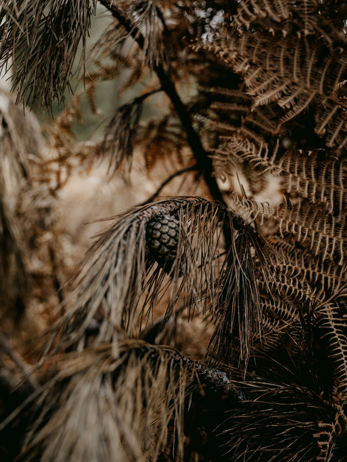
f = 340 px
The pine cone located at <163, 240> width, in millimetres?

about 39 mm

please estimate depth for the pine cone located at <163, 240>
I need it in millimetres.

about 411 mm

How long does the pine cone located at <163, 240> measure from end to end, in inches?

about 2.8 in

